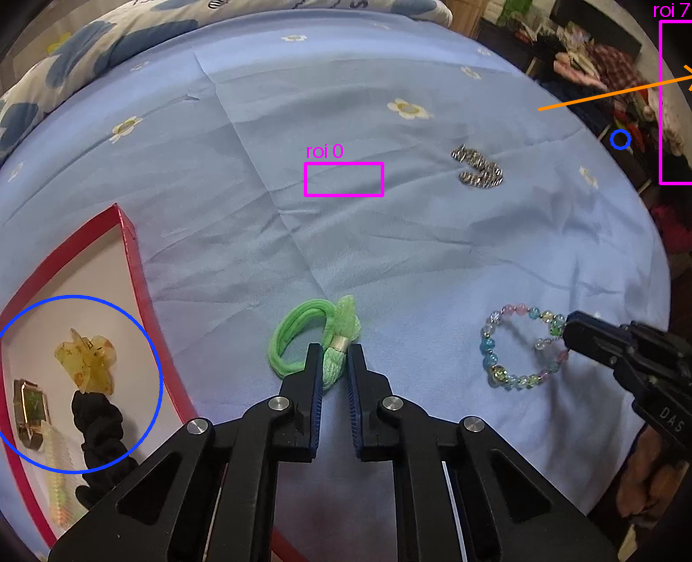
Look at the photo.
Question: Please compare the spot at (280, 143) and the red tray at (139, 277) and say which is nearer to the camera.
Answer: Between the spot at (280, 143) and the red tray at (139, 277), the one closer to the camera is the red tray at (139, 277).

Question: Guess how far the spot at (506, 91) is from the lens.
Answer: Along the camera's viewing axis, the spot at (506, 91) is 33.9 cm out.

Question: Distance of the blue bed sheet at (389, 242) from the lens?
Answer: The range from the camera to the blue bed sheet at (389, 242) is 16.5 cm.

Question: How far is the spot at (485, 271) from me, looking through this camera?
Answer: The spot at (485, 271) lies at roughly 16.2 cm from the camera.

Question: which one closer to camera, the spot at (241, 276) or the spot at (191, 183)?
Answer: Of the spot at (241, 276) and the spot at (191, 183), the shallower in depth is the spot at (241, 276).

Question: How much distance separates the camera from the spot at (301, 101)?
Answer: The distance between the lens and the spot at (301, 101) is 22.1 cm.

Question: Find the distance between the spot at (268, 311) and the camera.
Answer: The distance from the camera to the spot at (268, 311) is 14.1 cm.

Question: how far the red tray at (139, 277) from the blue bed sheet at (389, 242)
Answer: The direct distance between the red tray at (139, 277) and the blue bed sheet at (389, 242) works out to 15.6 cm.

